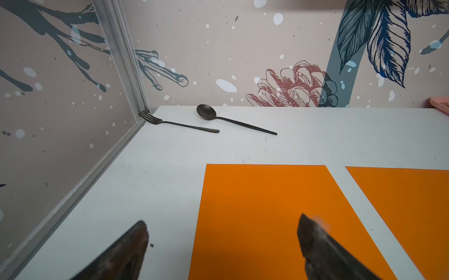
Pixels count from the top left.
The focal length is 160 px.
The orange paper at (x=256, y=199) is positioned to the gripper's right.
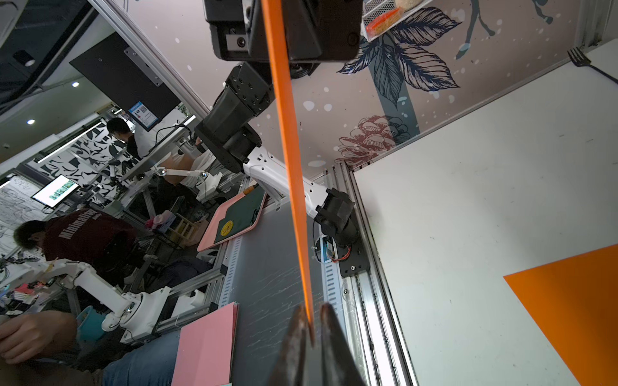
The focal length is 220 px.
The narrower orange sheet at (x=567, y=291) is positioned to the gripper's right.
